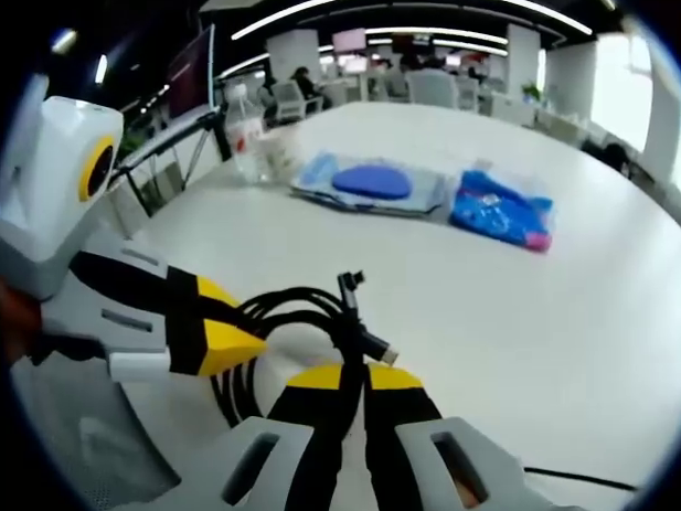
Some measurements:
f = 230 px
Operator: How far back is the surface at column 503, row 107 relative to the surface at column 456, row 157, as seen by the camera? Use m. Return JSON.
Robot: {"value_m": 1.50}
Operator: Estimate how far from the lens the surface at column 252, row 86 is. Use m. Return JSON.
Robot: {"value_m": 3.53}
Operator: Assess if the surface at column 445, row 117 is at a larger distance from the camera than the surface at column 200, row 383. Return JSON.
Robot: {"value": true}
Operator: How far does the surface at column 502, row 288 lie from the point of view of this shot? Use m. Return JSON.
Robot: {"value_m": 0.18}
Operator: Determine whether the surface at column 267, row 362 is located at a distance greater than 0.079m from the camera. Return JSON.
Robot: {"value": true}
